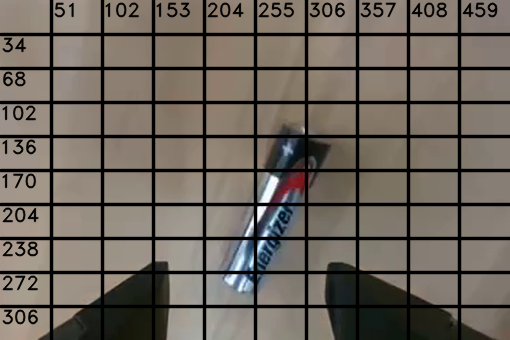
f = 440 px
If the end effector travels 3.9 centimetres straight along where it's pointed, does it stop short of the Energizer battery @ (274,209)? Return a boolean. False
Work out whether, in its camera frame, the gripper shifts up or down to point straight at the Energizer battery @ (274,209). Up
